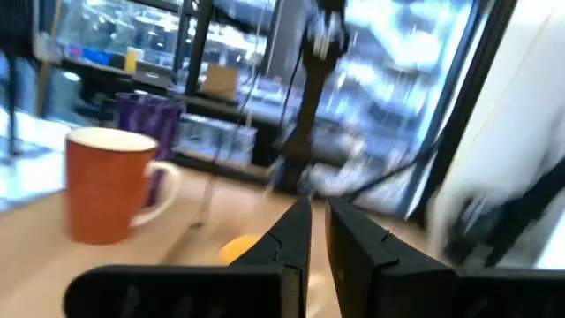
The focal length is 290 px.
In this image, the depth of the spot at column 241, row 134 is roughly 110.6 cm.
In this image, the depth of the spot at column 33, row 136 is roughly 246.1 cm.
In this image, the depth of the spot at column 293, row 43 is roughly 104.3 cm.
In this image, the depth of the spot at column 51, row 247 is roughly 29.0 cm.
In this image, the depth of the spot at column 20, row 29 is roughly 153.2 cm.
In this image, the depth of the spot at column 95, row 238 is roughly 30.7 cm.
